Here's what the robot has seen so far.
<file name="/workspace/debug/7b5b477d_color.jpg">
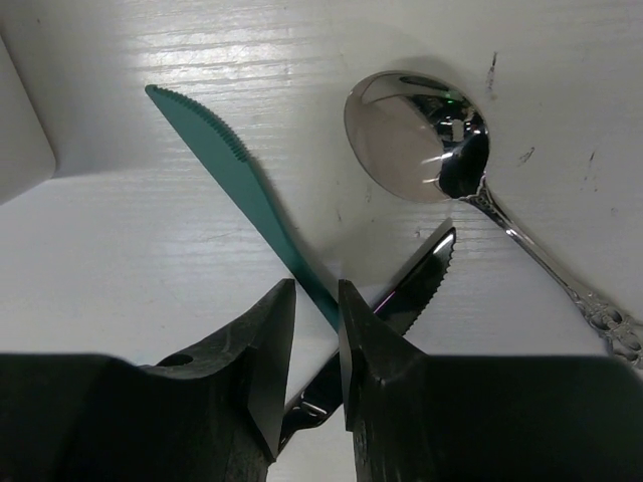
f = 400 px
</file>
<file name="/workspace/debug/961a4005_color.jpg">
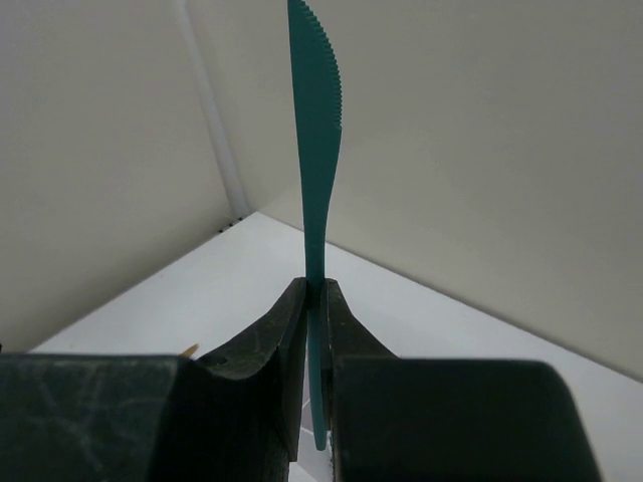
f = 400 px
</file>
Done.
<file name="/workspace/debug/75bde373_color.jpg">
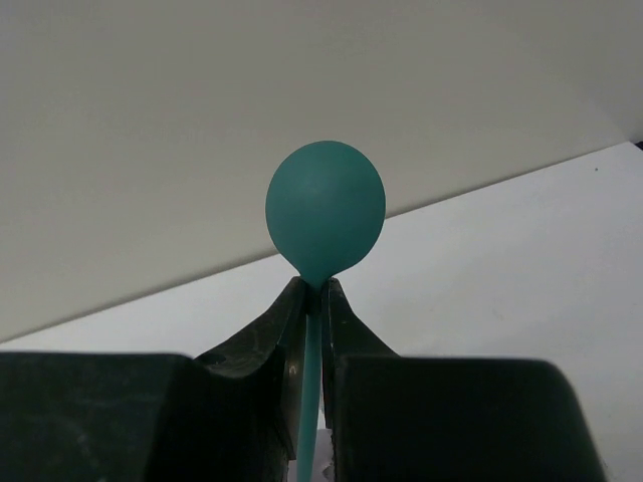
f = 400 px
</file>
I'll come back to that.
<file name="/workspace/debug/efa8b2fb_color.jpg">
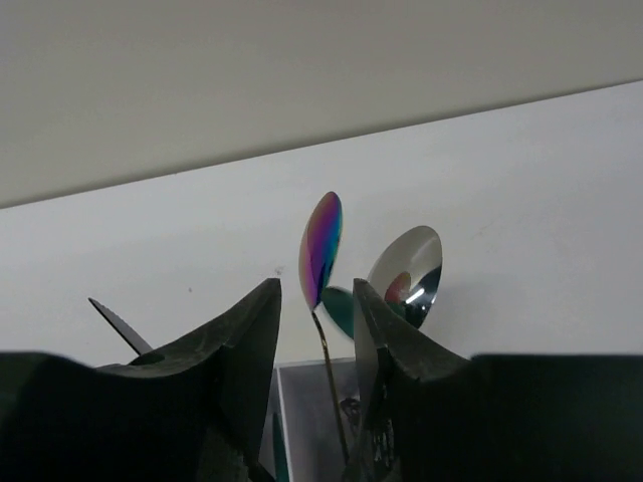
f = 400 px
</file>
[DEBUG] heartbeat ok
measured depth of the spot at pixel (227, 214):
39cm
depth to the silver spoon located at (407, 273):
20cm
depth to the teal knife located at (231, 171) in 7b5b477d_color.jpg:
13cm
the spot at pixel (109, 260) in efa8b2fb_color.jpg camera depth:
38cm
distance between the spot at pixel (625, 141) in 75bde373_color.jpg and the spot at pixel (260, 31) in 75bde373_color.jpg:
50cm
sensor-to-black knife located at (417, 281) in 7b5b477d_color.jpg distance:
15cm
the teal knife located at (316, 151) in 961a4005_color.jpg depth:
12cm
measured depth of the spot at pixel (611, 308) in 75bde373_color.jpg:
39cm
